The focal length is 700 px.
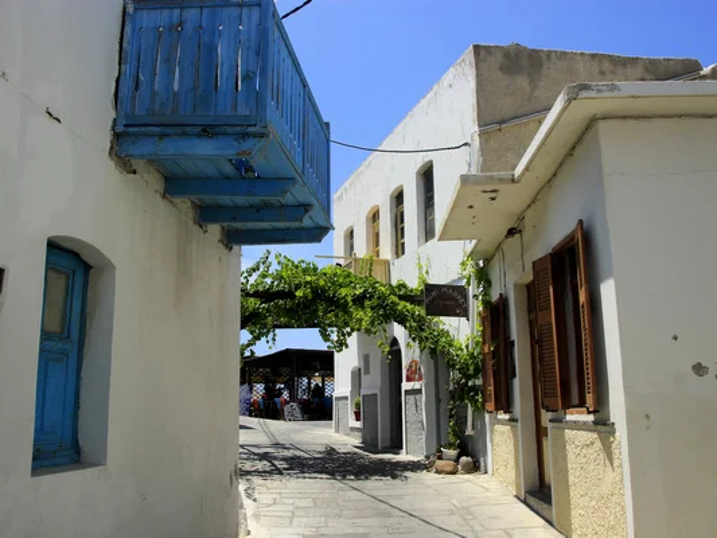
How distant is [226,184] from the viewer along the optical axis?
510 centimetres

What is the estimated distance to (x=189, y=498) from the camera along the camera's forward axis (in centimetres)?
543

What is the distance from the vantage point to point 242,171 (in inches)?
194

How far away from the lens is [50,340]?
3.86 meters

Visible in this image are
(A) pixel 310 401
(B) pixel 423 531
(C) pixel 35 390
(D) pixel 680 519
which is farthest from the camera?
(A) pixel 310 401

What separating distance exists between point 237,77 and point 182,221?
1.58 meters

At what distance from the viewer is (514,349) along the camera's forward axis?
28.4 ft

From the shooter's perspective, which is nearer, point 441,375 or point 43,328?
point 43,328

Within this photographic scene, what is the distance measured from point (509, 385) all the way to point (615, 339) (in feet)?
14.6

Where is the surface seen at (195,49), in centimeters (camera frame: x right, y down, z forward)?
(-103, -139, 440)

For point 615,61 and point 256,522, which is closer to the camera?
point 256,522

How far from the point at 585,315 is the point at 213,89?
320 cm

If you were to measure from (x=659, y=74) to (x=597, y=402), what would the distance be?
336 inches

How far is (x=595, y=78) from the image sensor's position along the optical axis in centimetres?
1164

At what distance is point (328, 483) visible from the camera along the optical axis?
10536mm

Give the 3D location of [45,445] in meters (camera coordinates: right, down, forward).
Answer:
(-1.71, 0.96, 3.80)

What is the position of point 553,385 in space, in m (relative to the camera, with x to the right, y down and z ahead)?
(1.73, 1.03, 6.21)

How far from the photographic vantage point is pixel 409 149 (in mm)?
14533

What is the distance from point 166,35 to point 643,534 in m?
4.48

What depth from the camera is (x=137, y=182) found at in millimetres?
4651

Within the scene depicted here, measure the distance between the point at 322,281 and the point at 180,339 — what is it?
703 cm

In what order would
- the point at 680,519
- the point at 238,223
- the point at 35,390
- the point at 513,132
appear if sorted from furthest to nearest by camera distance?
the point at 513,132
the point at 238,223
the point at 680,519
the point at 35,390

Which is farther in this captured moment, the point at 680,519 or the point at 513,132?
the point at 513,132
